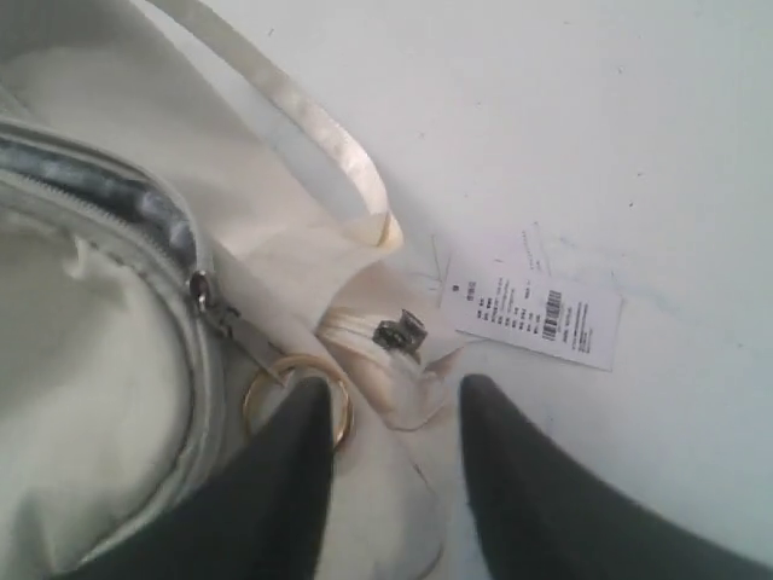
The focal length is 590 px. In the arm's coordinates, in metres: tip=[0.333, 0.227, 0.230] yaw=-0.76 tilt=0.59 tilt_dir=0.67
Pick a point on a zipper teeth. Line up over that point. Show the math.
Zipper teeth: pixel (33, 186)
Going straight down, the gripper lands at: (340, 413)
Gap right in the image ≈ -0.091 m
Gap up in the image ≈ 0.060 m
Image right, in the arm's axes = (cos(yaw), sin(yaw)) = (cos(-0.76), sin(-0.76)) = (0.725, -0.689)
Image up, in the arm's axes = (-sin(yaw), cos(yaw)) = (0.689, 0.725)
Move = gap right × image right + gap up × image up = -0.091 × (0.725, -0.689) + 0.060 × (0.689, 0.725) = (-0.025, 0.106) m
Target = tip + move = (0.333, 0.227) + (-0.025, 0.106) = (0.308, 0.333) m
Distance to move = √((-0.025)² + 0.106²) = 0.109 m
Lined up before moving (within 0.02 m)? 0.109 ≥ 0.02, so no
